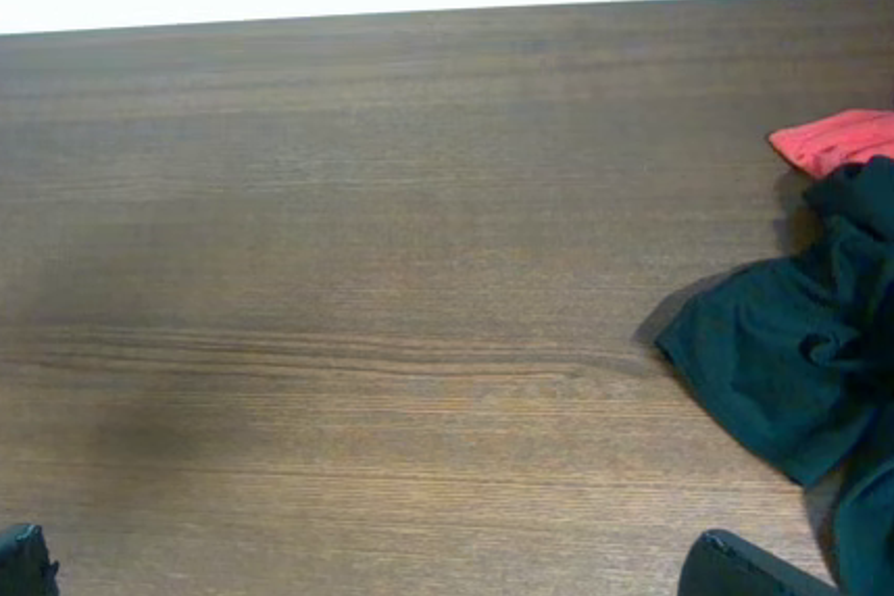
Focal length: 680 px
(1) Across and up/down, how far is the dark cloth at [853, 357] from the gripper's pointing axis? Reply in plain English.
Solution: Aligning the claw with the dark cloth at [853, 357] in the tool frame takes 0.296 m to the right and 0.123 m down.
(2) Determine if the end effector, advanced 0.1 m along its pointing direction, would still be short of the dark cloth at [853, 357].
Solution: Yes.
